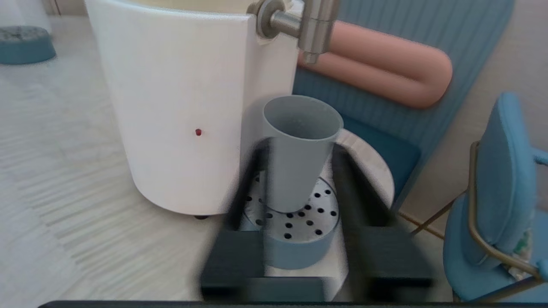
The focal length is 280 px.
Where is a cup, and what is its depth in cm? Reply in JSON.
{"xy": [299, 150], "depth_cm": 24.2}
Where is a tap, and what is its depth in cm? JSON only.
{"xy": [314, 30], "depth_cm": 20.9}
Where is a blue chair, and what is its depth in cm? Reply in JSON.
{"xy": [505, 193], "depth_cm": 55.9}
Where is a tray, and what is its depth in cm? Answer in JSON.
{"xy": [299, 223], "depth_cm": 29.9}
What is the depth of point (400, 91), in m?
1.045
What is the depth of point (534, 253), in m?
0.776
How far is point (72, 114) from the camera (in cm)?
50.8
